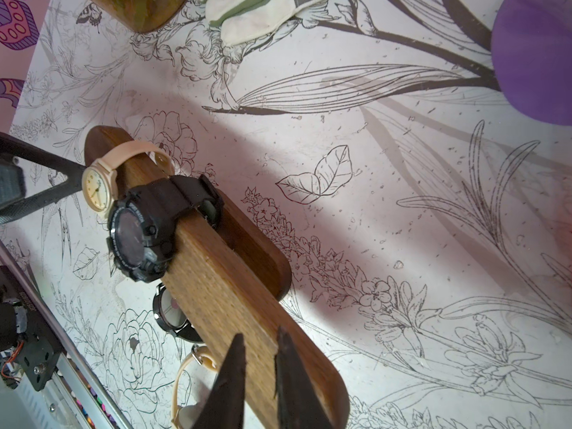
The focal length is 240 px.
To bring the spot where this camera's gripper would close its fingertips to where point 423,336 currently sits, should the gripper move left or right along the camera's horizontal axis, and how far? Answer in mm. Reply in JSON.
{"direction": "right", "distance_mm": 105}

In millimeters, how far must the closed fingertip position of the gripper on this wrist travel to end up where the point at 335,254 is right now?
118

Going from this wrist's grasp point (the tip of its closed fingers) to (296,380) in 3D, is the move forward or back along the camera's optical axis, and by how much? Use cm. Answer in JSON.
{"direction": "back", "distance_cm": 2.4}

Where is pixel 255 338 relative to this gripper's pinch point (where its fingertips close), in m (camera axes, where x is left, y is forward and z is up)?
(0.006, 0.028, -0.010)

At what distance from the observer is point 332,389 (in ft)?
0.39

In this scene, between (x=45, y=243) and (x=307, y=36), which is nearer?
(x=307, y=36)

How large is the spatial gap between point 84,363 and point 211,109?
33.7cm

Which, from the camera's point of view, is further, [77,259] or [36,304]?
[36,304]

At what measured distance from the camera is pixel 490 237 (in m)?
0.17

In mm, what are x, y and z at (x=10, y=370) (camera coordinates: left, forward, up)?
(405, 314, -215)

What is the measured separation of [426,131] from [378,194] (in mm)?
53

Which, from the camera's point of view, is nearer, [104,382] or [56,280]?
[104,382]

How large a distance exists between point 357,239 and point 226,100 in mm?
177

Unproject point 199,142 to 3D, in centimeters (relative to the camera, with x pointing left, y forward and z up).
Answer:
(9.3, 24.7, 7.2)

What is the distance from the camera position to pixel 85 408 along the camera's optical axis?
0.28 meters

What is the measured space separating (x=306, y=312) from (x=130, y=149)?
0.594 feet

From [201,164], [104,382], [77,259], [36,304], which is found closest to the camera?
[201,164]

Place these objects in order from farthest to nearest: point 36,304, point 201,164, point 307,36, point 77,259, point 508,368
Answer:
1. point 36,304
2. point 77,259
3. point 201,164
4. point 307,36
5. point 508,368

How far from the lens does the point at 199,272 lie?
136 mm

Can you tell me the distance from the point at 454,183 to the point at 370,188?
5.3 cm

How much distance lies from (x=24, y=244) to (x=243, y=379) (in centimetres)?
48.6

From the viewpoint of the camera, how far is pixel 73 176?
16.6 cm

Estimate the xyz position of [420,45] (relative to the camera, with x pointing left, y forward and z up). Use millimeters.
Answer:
(-99, 190, 118)

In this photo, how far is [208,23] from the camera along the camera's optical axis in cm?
23.8

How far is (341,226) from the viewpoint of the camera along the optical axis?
0.20 m

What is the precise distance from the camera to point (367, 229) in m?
0.20

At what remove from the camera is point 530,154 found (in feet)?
0.56
